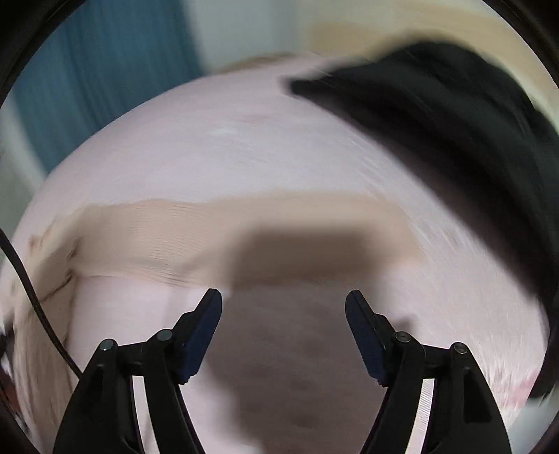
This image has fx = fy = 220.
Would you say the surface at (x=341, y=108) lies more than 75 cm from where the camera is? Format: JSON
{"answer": false}
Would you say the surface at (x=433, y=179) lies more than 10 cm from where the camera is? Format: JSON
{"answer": true}
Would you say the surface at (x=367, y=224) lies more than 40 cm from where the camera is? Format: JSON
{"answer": false}
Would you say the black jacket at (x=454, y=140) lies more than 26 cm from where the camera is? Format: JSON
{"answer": false}
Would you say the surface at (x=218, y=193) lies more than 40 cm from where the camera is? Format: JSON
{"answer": false}
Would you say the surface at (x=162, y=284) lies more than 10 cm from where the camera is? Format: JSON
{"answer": true}
